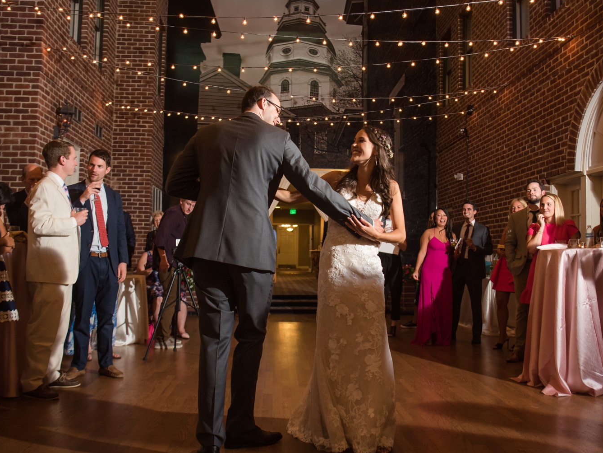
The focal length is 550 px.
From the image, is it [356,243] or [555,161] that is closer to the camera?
[356,243]

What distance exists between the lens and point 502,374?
177 inches

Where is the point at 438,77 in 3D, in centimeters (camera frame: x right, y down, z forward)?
(274, -297, 1090)

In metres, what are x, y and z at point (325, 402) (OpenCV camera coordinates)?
(0.12, 0.83, 2.64)

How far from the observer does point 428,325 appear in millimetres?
6195

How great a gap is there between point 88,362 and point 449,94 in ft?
21.6

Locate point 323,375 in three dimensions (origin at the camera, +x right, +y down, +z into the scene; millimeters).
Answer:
(106, 714, 2661)

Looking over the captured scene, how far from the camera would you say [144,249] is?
410 inches

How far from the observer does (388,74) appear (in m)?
16.4

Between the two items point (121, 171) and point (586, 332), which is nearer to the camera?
point (586, 332)

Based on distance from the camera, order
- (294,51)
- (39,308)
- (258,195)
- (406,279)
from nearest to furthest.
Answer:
(258,195), (39,308), (406,279), (294,51)

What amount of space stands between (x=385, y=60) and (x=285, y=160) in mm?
14654

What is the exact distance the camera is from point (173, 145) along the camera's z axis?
13.6 m

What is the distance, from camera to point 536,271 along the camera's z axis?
4.07 metres

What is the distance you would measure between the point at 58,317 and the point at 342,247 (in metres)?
2.08

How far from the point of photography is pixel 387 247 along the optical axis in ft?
21.5

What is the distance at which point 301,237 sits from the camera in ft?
92.8

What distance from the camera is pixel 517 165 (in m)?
7.39

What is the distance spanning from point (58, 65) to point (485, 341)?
6.23 metres

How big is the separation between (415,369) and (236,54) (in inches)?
619

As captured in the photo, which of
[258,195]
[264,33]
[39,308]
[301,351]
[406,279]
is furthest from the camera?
[406,279]

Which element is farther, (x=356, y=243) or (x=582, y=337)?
(x=582, y=337)

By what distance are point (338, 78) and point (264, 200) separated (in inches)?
766
